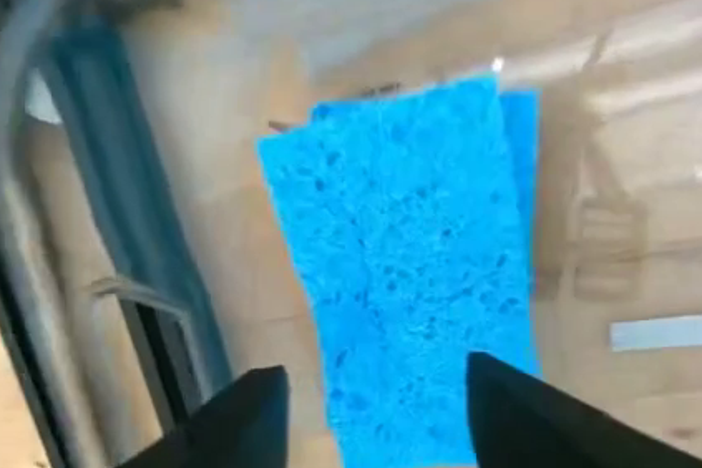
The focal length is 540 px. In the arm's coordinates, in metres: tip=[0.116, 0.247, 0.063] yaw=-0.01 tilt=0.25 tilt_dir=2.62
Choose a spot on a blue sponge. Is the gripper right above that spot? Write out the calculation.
Blue sponge: at (409, 266)
Where the gripper would land: (390, 318)
Error right in the picture ≈ 0.004 m
Error up in the picture ≈ 0.015 m
Picture right, in the arm's axes = (cos(yaw), sin(yaw)) = (cos(-0.01), sin(-0.01)) = (1.000, -0.010)
Picture up, in the arm's axes = (-sin(yaw), cos(yaw)) = (0.010, 1.000)
Move = error right × picture right + error up × picture up = 0.004 × (1.000, -0.010) + 0.015 × (0.010, 1.000) = (0.004, 0.015) m
New position = tip + move = (0.116, 0.247) + (0.004, 0.015) = (0.120, 0.262) m
Distance to move = √(0.004² + 0.015²) = 0.016 m
Lined up (within 0.02 m)? 0.016 < 0.02, so yes
